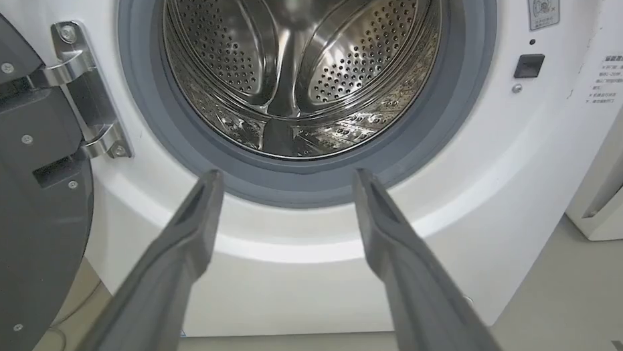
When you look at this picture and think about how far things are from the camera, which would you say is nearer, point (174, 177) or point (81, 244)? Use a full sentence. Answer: Of point (81, 244) and point (174, 177), the one nearer the lens is point (81, 244).
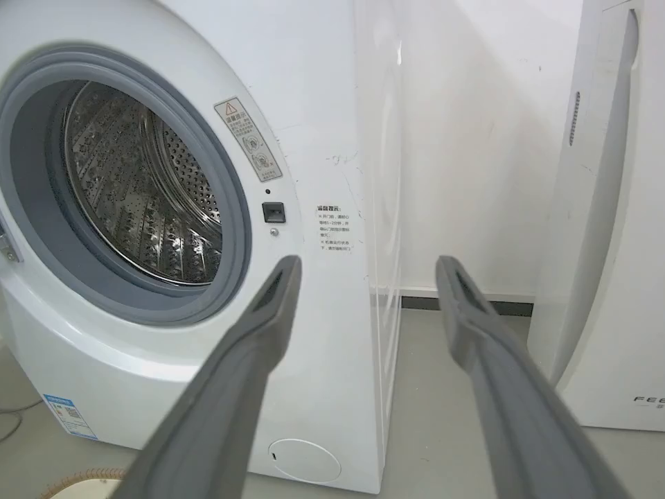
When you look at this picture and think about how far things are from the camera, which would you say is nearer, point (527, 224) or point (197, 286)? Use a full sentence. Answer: Of point (197, 286) and point (527, 224), the one nearer the lens is point (197, 286).
